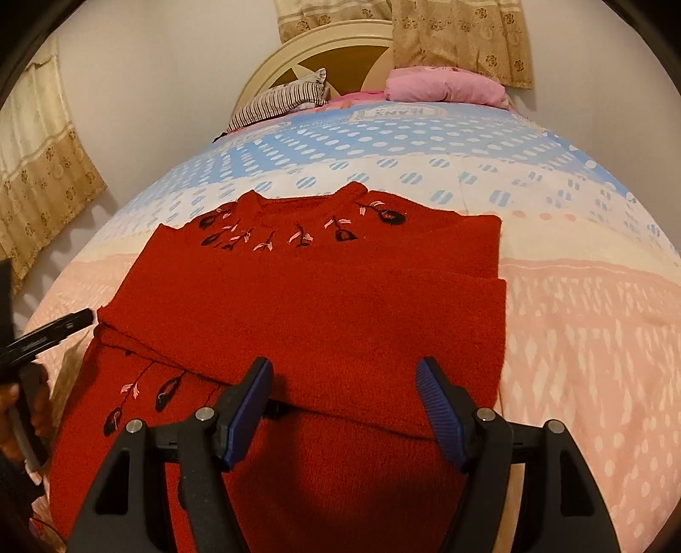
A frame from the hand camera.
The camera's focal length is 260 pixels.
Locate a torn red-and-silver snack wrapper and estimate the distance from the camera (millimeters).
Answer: I can't answer that: there isn't a torn red-and-silver snack wrapper in the photo.
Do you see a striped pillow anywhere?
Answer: yes
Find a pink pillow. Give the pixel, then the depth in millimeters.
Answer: (447, 87), 756 mm
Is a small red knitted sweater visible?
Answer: yes
